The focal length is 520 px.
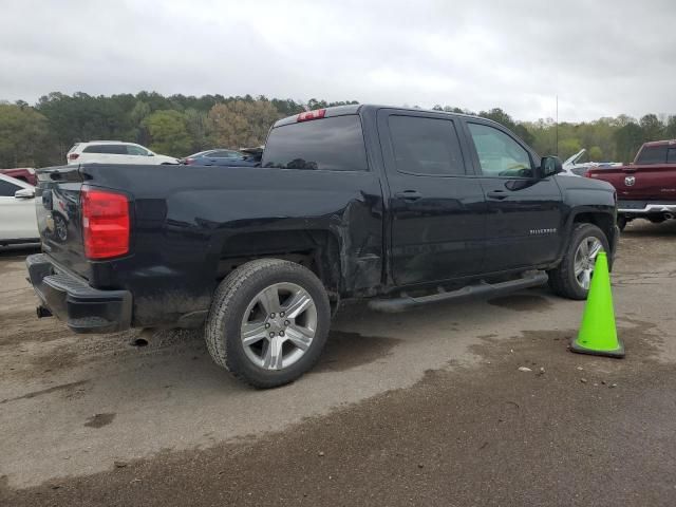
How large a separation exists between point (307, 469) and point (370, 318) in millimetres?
2706

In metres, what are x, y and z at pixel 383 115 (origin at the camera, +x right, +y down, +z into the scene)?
(0.36, -1.09, 4.13)

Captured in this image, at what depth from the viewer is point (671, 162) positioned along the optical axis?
428 inches

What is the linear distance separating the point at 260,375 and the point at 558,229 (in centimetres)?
347

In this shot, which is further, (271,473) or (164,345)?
(164,345)

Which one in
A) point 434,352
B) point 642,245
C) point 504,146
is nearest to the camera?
point 434,352

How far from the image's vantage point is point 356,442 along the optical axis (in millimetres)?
2779

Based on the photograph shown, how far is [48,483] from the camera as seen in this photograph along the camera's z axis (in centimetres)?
247

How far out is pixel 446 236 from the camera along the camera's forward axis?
4.25 metres

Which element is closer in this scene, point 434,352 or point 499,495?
point 499,495

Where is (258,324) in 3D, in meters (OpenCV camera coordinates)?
(-0.51, 0.46, 3.36)

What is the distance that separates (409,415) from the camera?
3.06 metres

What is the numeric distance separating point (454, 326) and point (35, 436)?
11.1ft

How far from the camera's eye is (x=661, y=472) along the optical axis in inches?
97.1

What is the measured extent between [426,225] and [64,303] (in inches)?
101

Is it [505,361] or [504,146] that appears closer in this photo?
[505,361]

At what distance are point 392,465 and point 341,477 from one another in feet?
0.87

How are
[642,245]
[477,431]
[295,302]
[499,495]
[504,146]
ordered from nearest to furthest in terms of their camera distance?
[499,495] < [477,431] < [295,302] < [504,146] < [642,245]

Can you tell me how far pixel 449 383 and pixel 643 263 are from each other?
20.3ft

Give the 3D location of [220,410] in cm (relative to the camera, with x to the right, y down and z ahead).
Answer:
(-72, 96, 319)

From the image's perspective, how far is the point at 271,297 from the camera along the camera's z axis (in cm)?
337

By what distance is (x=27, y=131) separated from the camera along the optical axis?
77062 mm

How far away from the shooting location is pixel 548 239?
5180mm
